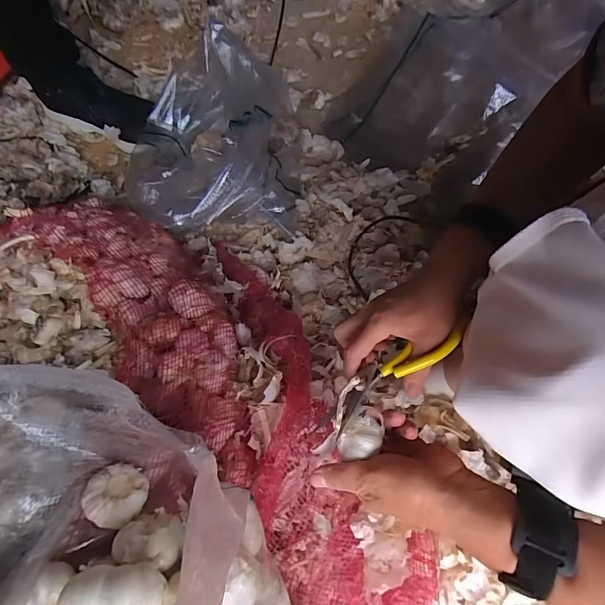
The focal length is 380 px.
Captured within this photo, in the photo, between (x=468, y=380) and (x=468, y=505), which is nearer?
(x=468, y=380)

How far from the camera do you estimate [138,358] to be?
0.48 meters

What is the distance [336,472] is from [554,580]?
160 mm

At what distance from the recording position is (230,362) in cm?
48.6

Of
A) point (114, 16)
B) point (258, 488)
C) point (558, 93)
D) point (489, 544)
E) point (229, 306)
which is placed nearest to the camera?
point (489, 544)

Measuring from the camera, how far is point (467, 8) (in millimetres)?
814

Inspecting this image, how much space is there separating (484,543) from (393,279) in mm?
412

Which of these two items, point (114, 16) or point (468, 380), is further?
point (114, 16)

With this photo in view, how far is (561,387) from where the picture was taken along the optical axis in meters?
0.16

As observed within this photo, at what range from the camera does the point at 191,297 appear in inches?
19.01

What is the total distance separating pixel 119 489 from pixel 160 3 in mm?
1036

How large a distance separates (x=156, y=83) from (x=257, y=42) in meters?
0.24

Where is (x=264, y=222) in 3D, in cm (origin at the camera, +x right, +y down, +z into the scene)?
(-6.7, -14.1, 67.5)

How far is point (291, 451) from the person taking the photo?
0.47 metres

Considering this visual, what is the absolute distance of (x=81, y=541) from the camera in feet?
1.05

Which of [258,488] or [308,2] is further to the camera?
[308,2]

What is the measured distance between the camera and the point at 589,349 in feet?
0.50

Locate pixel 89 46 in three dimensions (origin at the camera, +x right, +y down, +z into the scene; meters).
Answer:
(-0.458, -0.551, 0.823)

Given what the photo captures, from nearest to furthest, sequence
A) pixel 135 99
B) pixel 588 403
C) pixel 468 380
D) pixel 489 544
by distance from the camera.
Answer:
pixel 588 403
pixel 468 380
pixel 489 544
pixel 135 99

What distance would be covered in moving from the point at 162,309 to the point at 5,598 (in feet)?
1.02

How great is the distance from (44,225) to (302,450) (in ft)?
1.50

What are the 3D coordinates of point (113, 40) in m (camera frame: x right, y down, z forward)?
(-0.420, -0.583, 0.852)

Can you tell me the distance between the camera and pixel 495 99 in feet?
2.19
